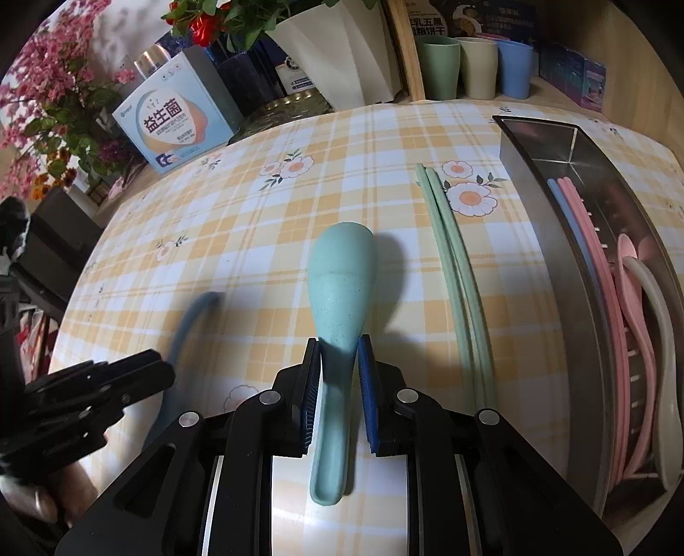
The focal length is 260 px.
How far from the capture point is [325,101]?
1.361ft

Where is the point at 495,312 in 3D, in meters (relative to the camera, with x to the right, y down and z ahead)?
(0.086, 0.015, 0.125)

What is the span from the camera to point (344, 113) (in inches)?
11.92

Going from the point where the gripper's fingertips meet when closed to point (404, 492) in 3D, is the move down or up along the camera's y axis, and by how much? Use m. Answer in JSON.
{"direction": "down", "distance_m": 0.061}

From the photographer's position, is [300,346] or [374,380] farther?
[300,346]

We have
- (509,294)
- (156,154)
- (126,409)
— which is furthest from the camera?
(156,154)

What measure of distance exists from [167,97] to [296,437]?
1.988 ft

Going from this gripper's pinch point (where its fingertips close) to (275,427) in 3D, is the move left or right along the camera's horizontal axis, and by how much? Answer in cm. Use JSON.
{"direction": "left", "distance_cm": 1.9}

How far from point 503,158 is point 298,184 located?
0.619ft

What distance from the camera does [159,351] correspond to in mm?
181

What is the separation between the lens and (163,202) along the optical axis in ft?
1.11

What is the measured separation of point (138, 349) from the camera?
0.627 ft

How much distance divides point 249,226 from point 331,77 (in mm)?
259

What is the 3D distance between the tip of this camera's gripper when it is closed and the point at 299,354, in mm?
29

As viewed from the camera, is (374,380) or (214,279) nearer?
(374,380)

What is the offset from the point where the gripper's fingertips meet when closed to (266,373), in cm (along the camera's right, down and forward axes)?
(-4.3, 1.6, 1.7)

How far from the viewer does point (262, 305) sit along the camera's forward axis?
173 millimetres

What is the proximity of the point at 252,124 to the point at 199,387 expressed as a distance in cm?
52.1

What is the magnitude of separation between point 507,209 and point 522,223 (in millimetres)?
16

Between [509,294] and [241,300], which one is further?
[241,300]

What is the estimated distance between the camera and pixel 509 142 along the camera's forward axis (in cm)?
14.1

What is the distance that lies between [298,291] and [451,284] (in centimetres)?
9.5

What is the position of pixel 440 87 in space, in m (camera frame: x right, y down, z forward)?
(0.149, -0.285, 0.281)

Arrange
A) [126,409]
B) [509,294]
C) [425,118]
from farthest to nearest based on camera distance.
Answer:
[425,118]
[126,409]
[509,294]

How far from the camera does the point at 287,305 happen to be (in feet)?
0.55

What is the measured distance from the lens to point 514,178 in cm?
15.9

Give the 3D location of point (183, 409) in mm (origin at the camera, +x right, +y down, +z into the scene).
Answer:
(-108, 87, 147)
